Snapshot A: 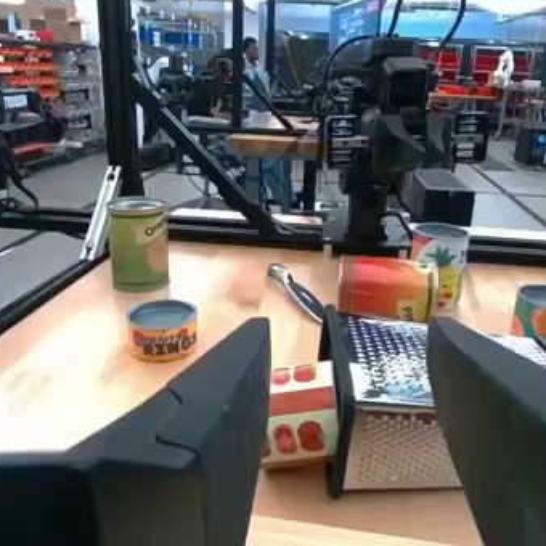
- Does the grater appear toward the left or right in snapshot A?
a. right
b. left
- a
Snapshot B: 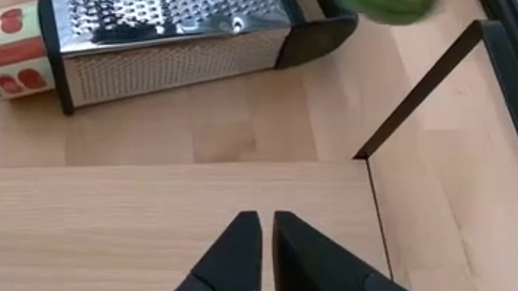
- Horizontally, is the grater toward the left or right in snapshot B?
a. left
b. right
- a
